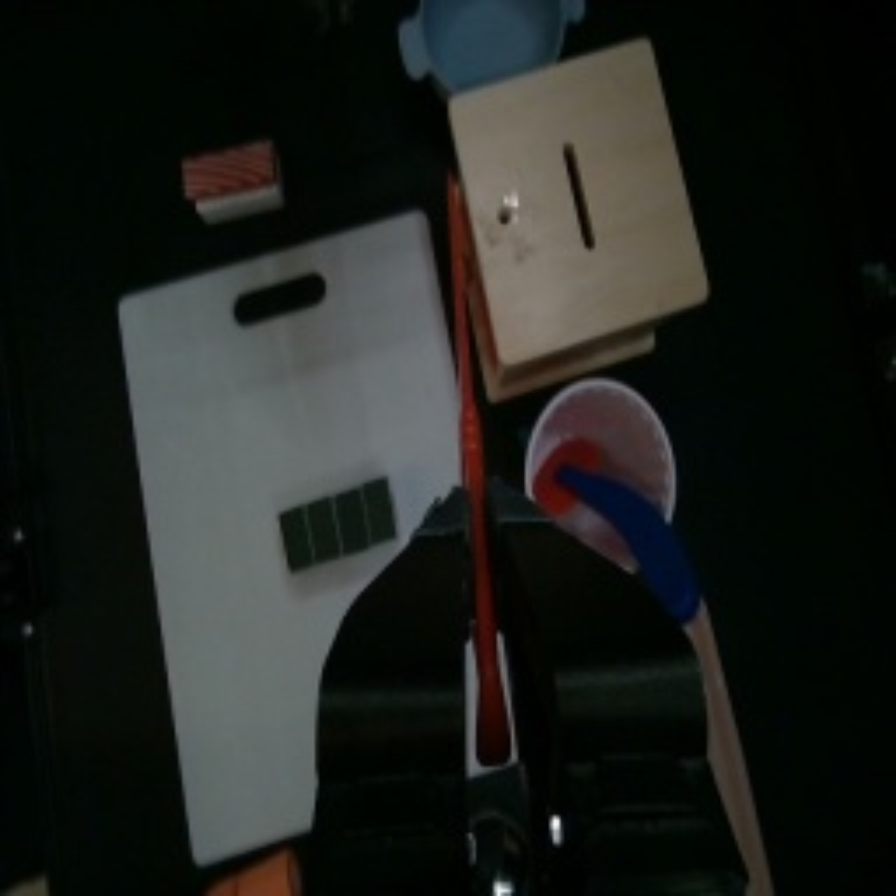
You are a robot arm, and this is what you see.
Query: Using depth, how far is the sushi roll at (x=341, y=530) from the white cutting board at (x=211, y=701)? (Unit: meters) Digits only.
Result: 0.151
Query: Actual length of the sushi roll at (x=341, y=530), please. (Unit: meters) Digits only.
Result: 0.094
